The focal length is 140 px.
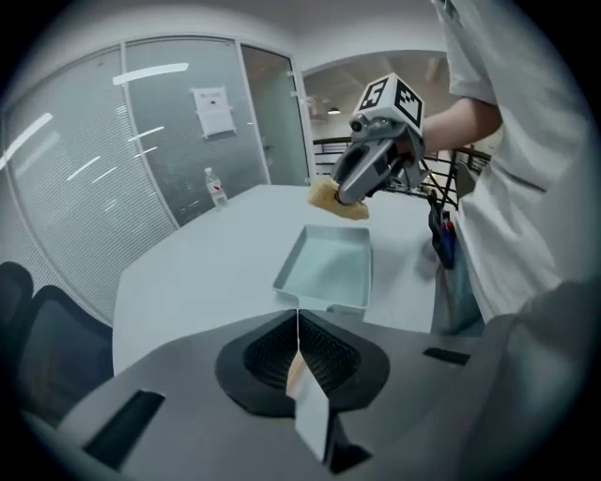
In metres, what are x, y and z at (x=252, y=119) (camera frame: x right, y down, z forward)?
(-0.462, -1.233, 1.142)

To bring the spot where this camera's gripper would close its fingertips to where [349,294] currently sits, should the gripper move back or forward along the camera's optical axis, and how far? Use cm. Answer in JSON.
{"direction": "forward", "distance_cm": 12.6}

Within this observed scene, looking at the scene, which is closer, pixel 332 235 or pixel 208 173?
pixel 332 235

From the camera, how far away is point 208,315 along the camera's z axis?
0.796ft

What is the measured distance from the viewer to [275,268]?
0.32m

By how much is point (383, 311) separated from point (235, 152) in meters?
1.53

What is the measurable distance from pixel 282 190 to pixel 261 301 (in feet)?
2.04

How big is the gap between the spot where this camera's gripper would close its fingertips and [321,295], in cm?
14.8

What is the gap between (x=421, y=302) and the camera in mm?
191

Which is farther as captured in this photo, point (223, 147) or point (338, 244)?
point (223, 147)

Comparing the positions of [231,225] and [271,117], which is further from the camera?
[271,117]

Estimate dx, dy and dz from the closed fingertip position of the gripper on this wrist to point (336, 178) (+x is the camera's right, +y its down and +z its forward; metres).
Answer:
(0.050, -0.146, 0.087)

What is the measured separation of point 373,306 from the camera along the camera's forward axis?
0.694 feet

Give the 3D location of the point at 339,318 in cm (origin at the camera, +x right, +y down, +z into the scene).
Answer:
(3.0, 5.5, 9.1)

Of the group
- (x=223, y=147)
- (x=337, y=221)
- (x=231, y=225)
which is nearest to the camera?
(x=337, y=221)

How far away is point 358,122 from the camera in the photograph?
15.9 cm

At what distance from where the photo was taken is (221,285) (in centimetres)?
30.2

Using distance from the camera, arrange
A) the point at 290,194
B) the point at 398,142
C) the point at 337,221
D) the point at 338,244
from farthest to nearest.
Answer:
the point at 290,194 → the point at 337,221 → the point at 338,244 → the point at 398,142

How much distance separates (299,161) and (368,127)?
2.20m

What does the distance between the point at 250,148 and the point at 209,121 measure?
472 mm

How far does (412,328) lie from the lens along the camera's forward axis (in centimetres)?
16.5

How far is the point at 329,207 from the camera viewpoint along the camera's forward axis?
0.18 meters

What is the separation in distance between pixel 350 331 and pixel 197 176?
1359 millimetres

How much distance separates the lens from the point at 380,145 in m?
0.14

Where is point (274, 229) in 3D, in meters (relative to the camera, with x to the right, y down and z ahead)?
(-0.073, -0.035, 0.445)

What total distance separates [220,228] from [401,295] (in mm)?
601

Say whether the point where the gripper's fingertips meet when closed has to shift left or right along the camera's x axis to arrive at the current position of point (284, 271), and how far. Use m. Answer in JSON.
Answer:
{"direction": "left", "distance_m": 0.036}
